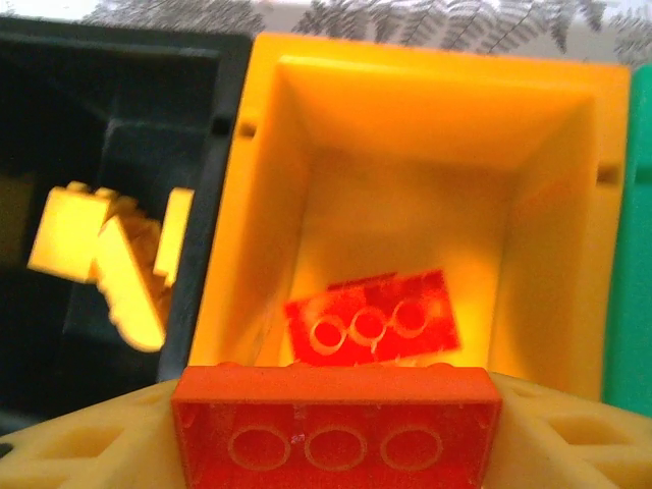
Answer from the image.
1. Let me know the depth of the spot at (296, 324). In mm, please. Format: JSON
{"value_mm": 155}
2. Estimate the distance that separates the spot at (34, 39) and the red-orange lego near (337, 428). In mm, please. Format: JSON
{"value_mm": 175}
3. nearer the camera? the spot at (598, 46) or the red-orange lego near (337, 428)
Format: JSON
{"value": "red-orange lego near (337, 428)"}
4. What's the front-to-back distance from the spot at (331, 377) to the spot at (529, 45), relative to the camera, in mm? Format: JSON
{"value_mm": 127}
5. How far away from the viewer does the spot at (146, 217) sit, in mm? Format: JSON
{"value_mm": 215}
